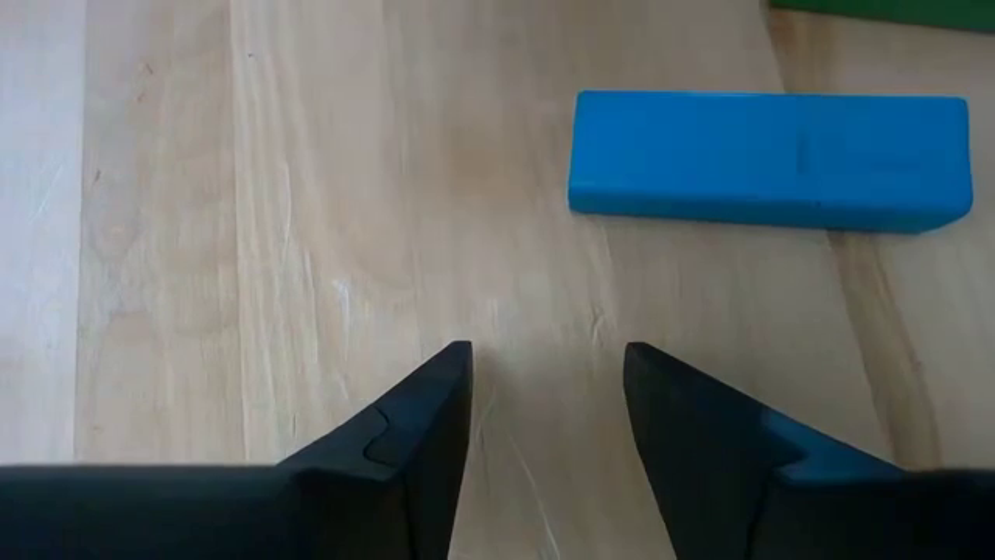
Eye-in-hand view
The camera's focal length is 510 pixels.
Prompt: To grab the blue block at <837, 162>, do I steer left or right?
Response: right

